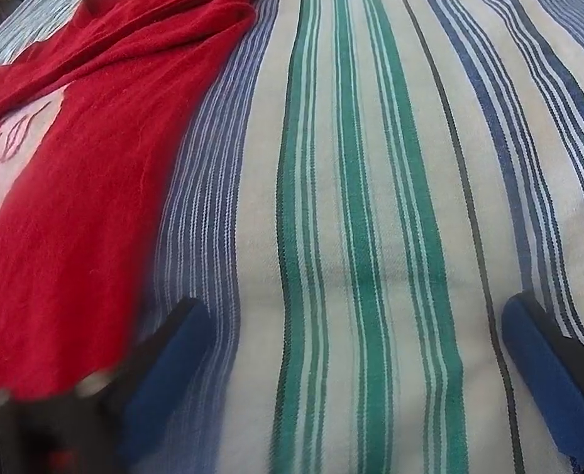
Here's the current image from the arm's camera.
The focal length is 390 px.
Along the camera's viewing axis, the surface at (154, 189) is 5.8 inches out.
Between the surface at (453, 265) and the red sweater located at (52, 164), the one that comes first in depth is the surface at (453, 265).
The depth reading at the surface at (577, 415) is 2.2 inches.
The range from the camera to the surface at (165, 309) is 4.7 inches.
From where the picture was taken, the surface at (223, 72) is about 7.2 inches away.
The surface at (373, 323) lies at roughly 3.9 inches from the camera.
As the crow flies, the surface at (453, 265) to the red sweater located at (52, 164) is 7.8 inches.
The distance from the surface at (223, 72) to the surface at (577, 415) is 7.7 inches.
